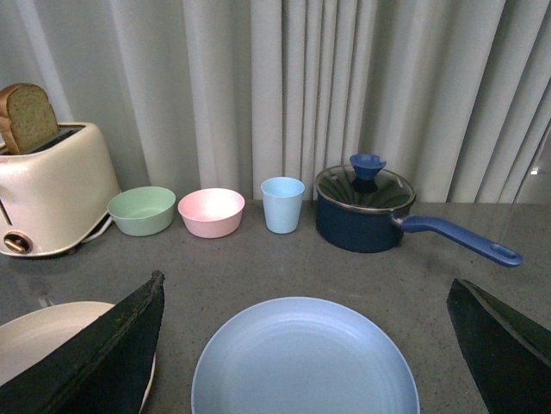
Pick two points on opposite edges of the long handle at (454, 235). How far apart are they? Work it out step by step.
Actual span: about 16.5 cm
Opposite edges: (401, 217), (523, 259)
Span in the image = sqrt((523 - 401)^2 + (259 - 217)^2) = 129 px
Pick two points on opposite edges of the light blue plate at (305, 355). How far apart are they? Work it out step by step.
Actual span: about 21.4 cm
Opposite edges: (201, 355), (402, 355)
Span in the image = 402 - 201 = 201 px
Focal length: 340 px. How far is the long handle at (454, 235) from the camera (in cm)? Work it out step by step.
Depth = focal length * actual span / span in the image = 340 * 16.5 / 129 = 43.5 cm
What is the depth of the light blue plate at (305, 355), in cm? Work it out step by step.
Depth = focal length * actual span / span in the image = 340 * 21.4 / 201 = 36.2 cm
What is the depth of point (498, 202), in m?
0.718
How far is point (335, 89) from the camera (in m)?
0.592
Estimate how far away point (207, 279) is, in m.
0.504
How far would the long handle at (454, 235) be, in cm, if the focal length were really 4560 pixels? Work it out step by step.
Depth = focal length * actual span / span in the image = 4560 * 16.5 / 129 = 583.3 cm
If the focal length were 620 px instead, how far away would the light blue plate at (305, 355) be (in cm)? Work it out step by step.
Depth = focal length * actual span / span in the image = 620 * 21.4 / 201 = 66.0 cm
